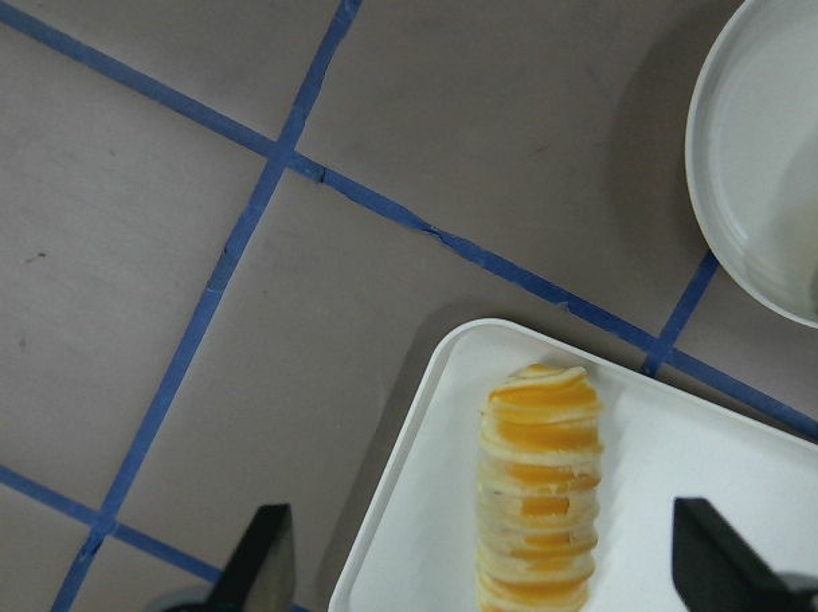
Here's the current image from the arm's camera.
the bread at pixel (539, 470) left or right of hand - Right.
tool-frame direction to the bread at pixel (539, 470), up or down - Down.
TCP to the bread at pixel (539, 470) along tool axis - 15.1 cm.
